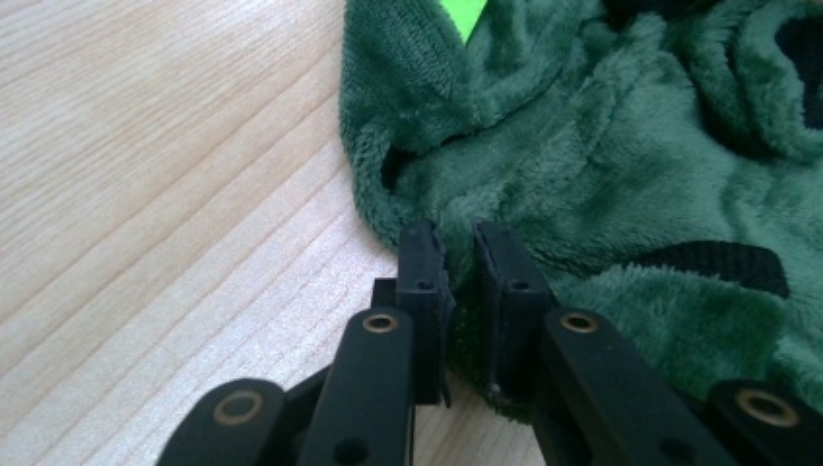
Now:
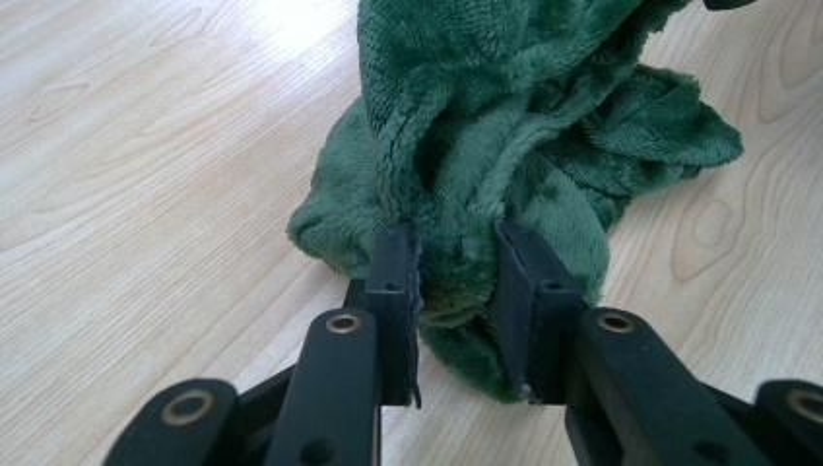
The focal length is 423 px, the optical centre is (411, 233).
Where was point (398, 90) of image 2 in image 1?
moved
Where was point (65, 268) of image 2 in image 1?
out of view
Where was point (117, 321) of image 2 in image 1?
out of view
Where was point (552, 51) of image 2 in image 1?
moved
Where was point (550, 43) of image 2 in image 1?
moved
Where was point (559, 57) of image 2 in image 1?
moved
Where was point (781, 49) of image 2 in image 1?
out of view
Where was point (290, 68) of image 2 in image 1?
out of view
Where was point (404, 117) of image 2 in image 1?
moved
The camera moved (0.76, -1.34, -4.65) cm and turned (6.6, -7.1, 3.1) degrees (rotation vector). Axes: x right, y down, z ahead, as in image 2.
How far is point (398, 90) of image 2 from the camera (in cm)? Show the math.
Match in image 1: it moved, so can't triangulate
Depth ≈ 9.8 cm
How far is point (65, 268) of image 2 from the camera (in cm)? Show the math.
Match in image 1: out of view, so can't triangulate
Depth ≈ 17.2 cm
